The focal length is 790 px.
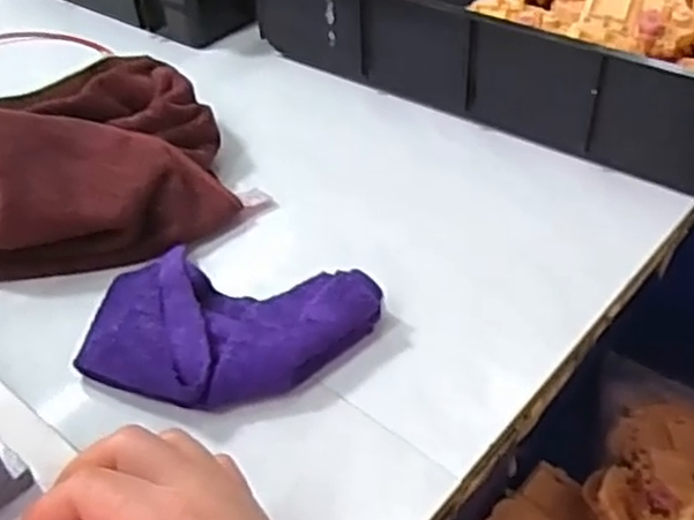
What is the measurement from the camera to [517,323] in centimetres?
50.1

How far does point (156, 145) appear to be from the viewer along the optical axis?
1.871ft

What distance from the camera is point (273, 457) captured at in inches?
17.02

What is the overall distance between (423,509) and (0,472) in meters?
0.20

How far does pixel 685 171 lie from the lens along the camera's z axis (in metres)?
0.59

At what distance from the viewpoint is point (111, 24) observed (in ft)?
2.68

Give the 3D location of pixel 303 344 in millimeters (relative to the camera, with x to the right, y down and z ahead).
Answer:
(-25, 47, 455)

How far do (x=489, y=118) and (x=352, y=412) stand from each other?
12.23 inches

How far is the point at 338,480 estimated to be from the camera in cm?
42.3

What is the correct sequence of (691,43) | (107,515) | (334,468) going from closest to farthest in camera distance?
(107,515) < (334,468) < (691,43)

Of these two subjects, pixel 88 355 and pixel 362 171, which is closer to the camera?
pixel 88 355

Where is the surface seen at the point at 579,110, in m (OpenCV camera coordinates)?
(0.173, -0.113, 0.586)

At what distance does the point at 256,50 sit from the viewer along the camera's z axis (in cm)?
77.1

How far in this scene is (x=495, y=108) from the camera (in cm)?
64.8

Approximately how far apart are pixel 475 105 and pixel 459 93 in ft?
0.05

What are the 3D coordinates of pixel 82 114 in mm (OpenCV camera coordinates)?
(-196, -108, 582)

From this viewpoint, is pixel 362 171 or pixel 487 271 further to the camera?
pixel 362 171

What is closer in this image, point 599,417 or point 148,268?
point 148,268

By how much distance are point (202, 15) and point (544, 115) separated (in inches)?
13.72

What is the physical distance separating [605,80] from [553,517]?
36.4 centimetres

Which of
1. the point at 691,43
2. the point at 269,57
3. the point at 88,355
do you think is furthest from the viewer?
the point at 269,57

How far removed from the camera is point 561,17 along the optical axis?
74.4 cm

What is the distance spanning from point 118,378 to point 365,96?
0.36 meters
